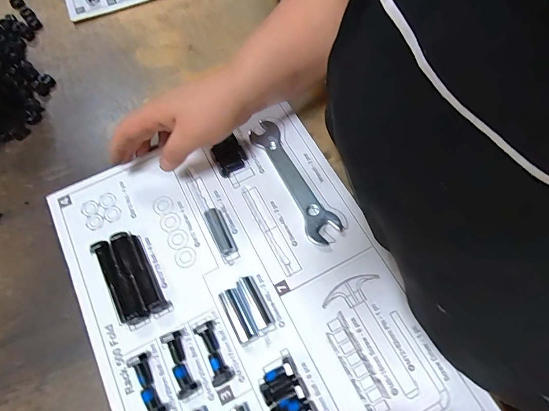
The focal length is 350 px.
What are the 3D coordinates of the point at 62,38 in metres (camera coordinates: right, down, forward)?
(-0.282, -0.223, 0.471)

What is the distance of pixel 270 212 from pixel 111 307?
17.4 cm

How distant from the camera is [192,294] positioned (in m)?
0.333

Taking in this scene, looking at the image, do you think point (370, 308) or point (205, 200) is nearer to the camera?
point (370, 308)

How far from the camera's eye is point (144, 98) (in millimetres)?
427

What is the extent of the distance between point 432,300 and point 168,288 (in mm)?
233

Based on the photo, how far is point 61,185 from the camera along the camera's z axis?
384 millimetres

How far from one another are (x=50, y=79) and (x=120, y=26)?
11.6 centimetres

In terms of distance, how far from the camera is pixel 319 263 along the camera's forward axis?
34.0 cm

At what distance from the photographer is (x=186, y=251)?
34.9 cm

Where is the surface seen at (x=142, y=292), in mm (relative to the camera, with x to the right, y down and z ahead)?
(-121, 80, 327)

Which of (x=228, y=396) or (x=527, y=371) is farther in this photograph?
(x=228, y=396)

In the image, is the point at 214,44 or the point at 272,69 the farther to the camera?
the point at 214,44

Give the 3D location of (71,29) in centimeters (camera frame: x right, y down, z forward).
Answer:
(-27.3, -23.8, 47.7)

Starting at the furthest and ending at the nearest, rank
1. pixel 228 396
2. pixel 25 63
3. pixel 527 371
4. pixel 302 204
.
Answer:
pixel 25 63 → pixel 302 204 → pixel 228 396 → pixel 527 371

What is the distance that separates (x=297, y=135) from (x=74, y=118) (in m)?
0.266

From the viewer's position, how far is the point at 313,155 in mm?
386

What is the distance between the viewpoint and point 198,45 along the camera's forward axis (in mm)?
464

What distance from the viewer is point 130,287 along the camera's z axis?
1.075 ft

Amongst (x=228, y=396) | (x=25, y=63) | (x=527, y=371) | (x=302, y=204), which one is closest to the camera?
(x=527, y=371)

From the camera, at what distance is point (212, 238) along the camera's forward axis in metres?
0.352

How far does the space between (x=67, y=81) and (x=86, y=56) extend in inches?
1.71
